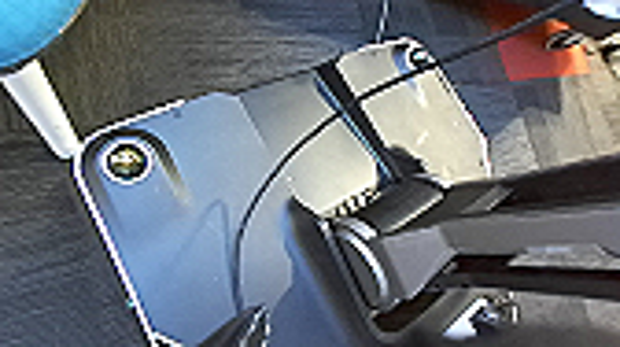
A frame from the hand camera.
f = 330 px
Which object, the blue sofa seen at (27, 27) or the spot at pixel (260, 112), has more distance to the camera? the spot at pixel (260, 112)
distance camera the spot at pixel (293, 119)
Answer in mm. approx. 558 mm
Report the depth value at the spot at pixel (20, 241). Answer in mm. approx. 545 mm
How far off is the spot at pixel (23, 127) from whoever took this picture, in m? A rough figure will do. approx. 0.58 m
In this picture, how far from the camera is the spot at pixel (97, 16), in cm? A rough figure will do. approx. 67 cm
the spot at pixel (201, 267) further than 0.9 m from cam no
